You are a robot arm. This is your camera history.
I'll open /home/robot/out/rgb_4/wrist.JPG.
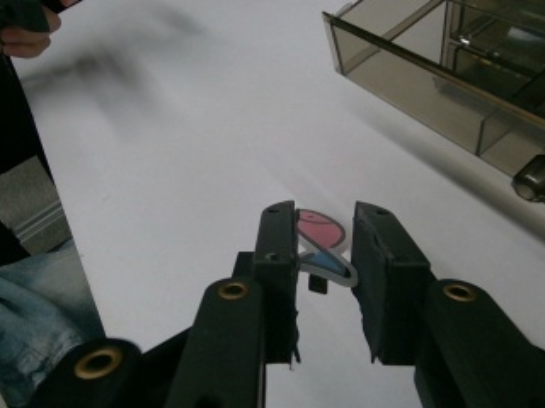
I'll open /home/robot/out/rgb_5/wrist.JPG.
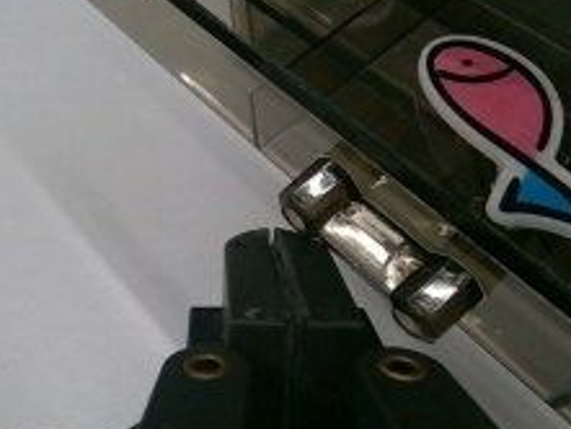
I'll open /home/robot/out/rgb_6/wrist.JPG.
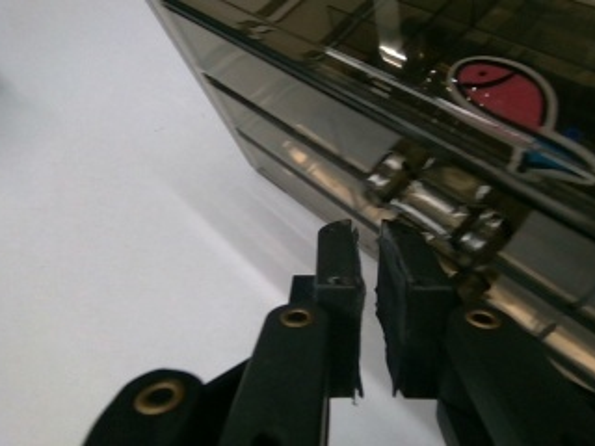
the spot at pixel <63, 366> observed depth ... 20.1 centimetres
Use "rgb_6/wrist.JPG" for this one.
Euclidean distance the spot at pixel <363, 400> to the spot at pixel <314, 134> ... 10.7 centimetres
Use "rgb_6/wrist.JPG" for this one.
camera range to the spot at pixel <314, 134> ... 10.5 centimetres
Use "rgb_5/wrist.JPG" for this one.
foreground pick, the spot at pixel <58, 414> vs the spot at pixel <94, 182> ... The spot at pixel <58, 414>
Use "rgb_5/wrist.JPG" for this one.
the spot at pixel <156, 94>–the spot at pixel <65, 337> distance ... 10.2 centimetres
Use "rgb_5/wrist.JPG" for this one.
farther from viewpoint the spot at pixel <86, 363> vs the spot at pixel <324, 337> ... The spot at pixel <86, 363>
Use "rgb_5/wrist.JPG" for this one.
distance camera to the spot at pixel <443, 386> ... 7.0 centimetres
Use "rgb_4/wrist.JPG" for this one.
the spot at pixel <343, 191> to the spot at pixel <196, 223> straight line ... 9.3 centimetres
